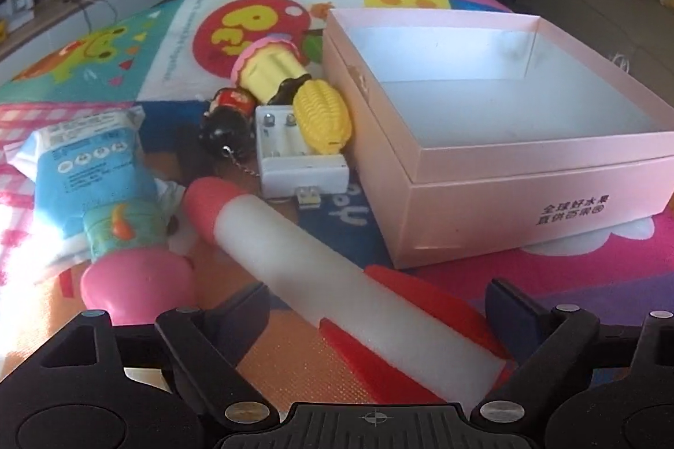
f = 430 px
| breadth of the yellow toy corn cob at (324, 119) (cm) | 3 |
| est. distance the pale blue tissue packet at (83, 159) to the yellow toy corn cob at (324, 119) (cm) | 13 |
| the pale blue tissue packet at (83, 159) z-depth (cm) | 18 |
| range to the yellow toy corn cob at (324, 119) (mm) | 235 |
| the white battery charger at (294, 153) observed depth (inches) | 10 |
